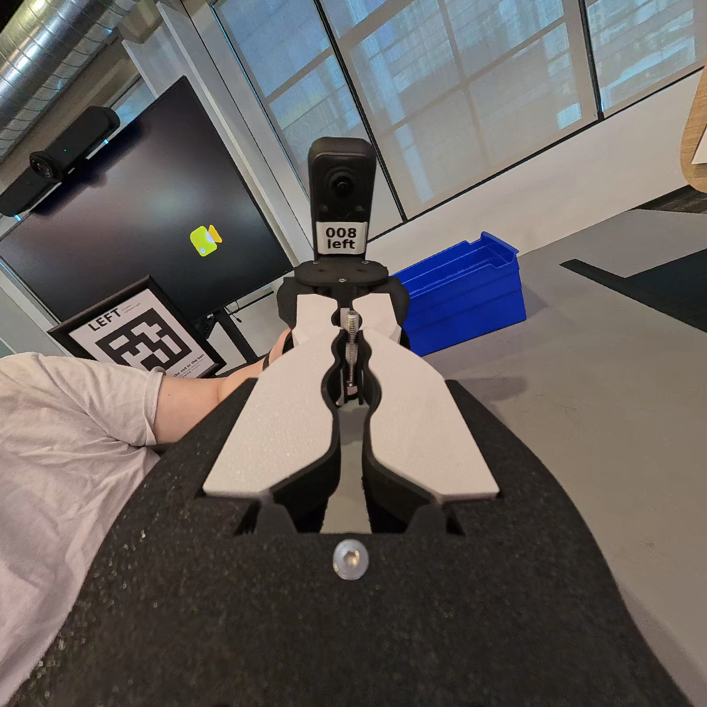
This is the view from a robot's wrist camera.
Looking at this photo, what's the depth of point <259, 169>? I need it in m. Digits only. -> 2.42
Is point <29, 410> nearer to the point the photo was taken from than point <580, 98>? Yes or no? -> Yes
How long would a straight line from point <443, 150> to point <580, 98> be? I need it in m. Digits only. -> 0.98
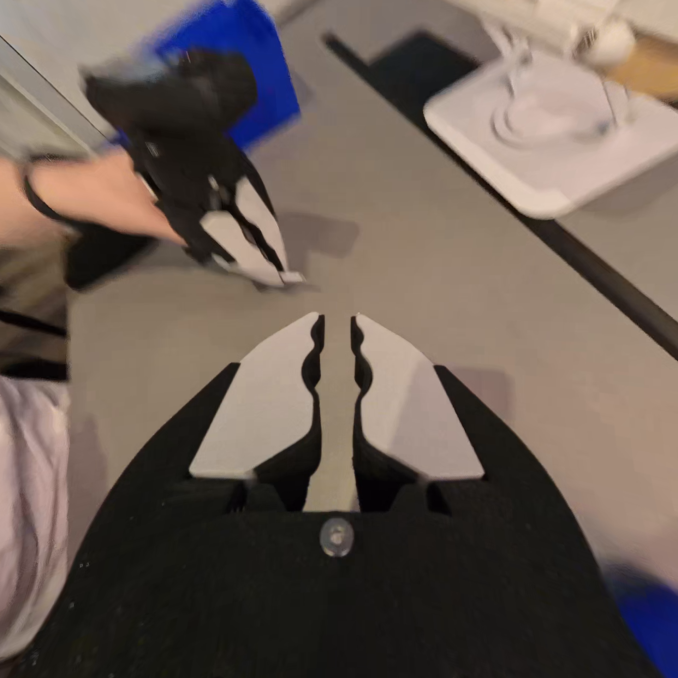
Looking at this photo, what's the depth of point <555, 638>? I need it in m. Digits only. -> 0.04
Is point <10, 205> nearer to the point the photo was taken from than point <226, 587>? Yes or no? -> No
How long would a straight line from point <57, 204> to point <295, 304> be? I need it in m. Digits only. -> 0.23
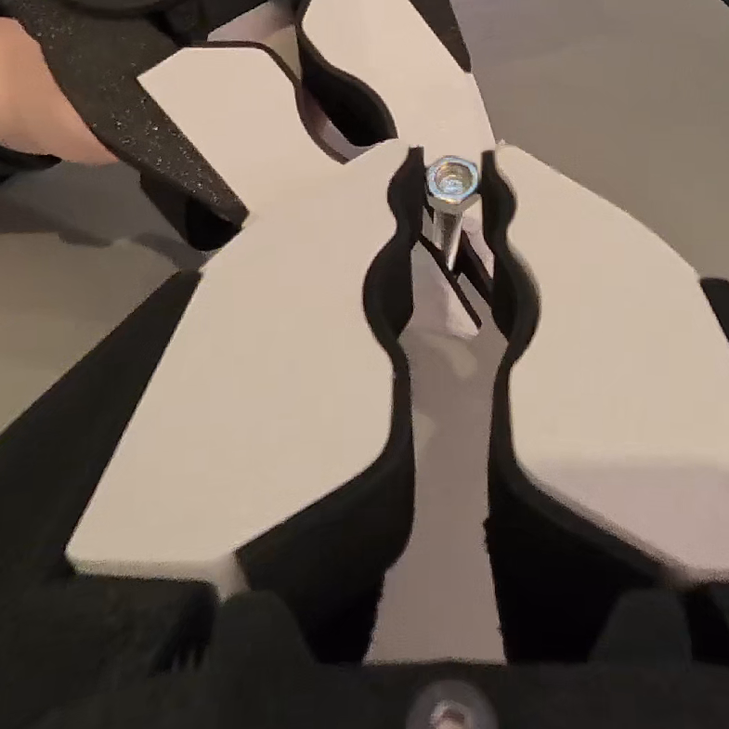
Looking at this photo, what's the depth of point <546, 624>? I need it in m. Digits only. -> 0.25
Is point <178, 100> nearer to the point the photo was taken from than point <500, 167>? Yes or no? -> No
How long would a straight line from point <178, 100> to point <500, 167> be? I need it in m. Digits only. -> 0.08
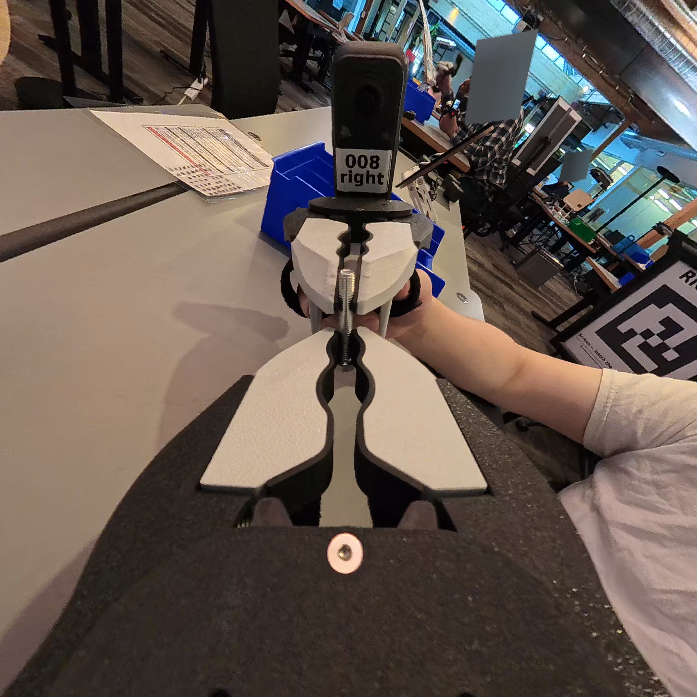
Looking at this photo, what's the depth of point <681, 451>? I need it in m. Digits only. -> 0.31
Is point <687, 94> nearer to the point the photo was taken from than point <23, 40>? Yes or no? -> No
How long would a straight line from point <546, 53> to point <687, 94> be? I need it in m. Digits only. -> 2.18
